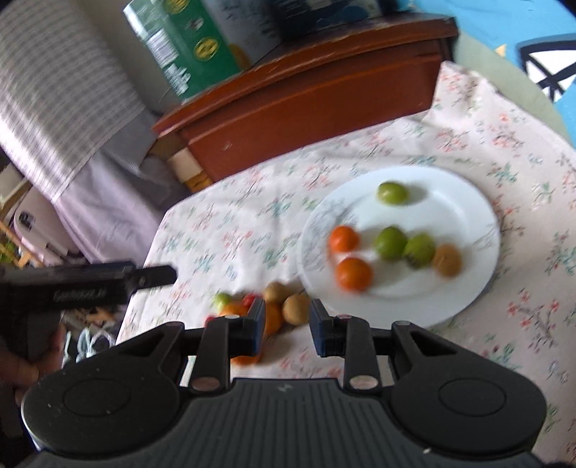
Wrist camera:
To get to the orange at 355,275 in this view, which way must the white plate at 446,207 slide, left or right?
left
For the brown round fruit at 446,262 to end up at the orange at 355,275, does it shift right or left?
left
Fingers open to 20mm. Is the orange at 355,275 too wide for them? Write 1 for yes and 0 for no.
1
